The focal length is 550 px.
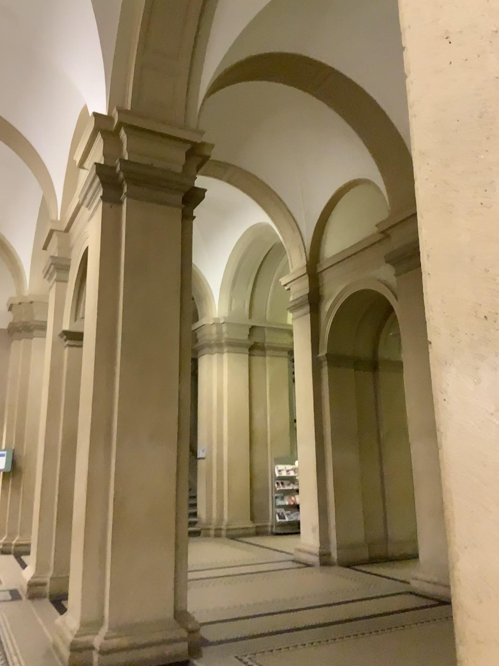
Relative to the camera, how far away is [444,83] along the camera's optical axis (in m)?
1.41

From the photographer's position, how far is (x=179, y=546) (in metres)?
4.83

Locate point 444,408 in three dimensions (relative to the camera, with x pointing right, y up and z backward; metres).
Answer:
(0.47, -0.20, -1.32)

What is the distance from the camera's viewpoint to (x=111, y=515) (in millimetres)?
4531

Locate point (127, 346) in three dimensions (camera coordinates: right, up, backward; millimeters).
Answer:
(-1065, -177, -4871)

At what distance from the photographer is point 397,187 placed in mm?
1929

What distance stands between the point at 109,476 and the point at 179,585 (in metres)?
1.14

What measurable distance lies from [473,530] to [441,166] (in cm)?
86

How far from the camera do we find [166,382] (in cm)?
485

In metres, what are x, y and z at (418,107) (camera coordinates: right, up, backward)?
(0.46, 0.59, -1.49)

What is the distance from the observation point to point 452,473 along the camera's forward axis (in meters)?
1.27

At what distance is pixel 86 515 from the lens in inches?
180

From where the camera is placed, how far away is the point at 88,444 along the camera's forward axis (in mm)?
4727

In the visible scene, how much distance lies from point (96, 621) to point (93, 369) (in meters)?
2.02

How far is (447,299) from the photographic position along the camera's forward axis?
134 cm

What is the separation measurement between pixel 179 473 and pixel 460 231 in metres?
4.06
